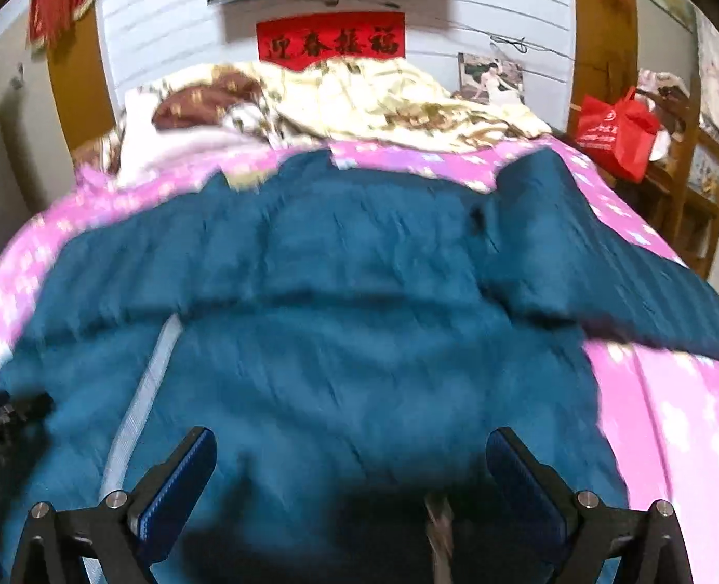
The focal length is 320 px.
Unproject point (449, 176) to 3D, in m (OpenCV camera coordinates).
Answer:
(0.141, -0.185, 0.473)

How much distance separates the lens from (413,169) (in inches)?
19.43

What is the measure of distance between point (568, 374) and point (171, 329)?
26.9 cm

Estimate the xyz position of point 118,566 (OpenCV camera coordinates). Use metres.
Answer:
(-0.047, 0.050, 0.030)

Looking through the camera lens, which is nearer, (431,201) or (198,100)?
(431,201)

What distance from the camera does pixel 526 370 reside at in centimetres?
16.4

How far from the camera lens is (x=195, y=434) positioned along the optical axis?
0.088 metres

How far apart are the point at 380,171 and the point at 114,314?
1.094 ft

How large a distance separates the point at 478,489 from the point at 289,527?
0.292ft

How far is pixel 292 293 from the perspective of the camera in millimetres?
211

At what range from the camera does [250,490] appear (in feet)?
0.394

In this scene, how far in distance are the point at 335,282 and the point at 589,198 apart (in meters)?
0.531

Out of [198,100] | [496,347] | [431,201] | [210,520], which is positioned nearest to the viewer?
[210,520]

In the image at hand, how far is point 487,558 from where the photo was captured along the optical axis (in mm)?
96

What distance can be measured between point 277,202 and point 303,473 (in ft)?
0.788

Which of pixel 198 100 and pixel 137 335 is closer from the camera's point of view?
pixel 137 335

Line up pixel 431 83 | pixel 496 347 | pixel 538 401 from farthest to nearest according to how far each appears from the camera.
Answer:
pixel 431 83 → pixel 496 347 → pixel 538 401

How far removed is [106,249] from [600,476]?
465mm

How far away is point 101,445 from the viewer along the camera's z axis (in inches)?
5.19

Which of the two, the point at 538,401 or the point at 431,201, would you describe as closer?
the point at 538,401

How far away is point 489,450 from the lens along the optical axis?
95 millimetres

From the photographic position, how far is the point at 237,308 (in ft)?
0.699

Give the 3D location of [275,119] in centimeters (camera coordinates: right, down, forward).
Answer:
(-19.0, -41.7, 66.6)
